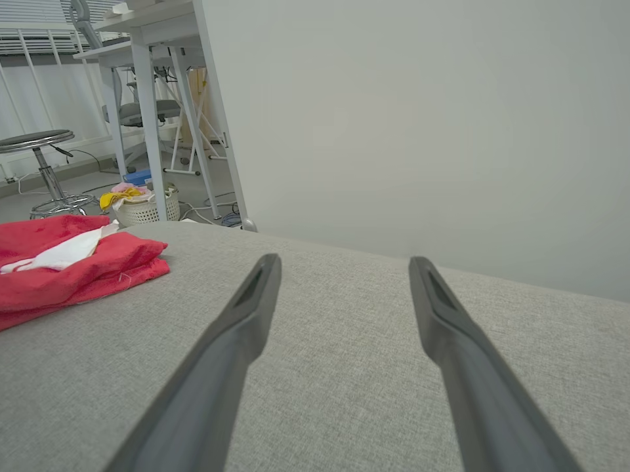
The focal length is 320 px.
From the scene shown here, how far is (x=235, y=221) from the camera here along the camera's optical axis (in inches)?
58.58

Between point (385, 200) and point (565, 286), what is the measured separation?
1.017 ft

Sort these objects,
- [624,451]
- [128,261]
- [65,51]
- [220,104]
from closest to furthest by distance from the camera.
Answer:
[624,451] < [128,261] < [220,104] < [65,51]

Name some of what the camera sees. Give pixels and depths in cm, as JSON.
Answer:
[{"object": "plain pale partition", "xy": [472, 131], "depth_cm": 44.7}]

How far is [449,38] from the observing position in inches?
16.25

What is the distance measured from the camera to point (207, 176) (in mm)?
1489

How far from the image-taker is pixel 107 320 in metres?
0.30

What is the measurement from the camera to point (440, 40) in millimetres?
420

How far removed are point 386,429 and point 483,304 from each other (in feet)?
0.49

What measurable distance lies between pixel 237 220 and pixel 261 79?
94.6 cm

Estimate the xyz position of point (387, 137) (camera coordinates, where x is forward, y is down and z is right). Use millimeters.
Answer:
(524, -163, 119)

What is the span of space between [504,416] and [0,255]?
0.45 m

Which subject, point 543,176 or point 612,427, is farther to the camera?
point 543,176

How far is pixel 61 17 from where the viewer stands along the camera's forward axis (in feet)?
7.86

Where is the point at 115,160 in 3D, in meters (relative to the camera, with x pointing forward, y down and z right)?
(2.938, -0.673, -1.787)

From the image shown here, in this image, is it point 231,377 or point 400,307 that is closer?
point 231,377

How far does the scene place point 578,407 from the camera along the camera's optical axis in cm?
17.3

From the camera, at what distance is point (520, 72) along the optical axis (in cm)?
38.5
